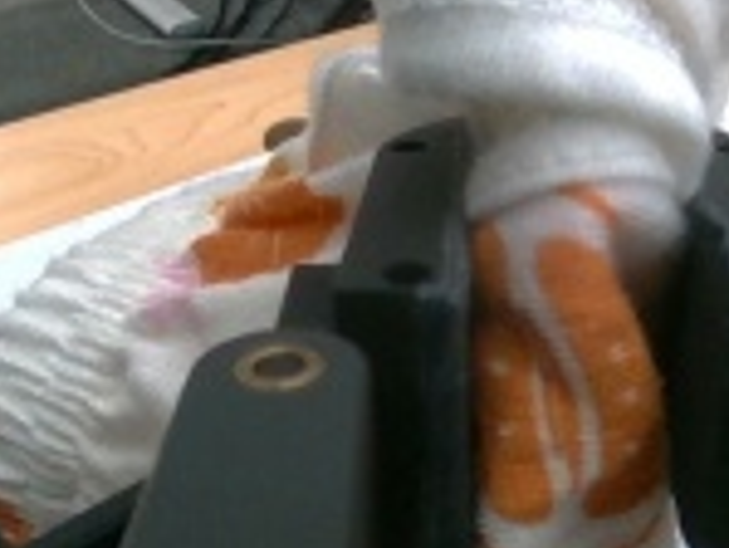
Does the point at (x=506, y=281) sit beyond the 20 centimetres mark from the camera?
no
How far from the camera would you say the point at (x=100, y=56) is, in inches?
71.5 inches
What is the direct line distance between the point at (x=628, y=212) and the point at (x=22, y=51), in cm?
181.3 centimetres
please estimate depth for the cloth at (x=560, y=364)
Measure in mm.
91 millimetres
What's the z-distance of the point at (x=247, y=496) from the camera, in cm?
6.6 centimetres
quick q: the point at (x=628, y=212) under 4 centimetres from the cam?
no
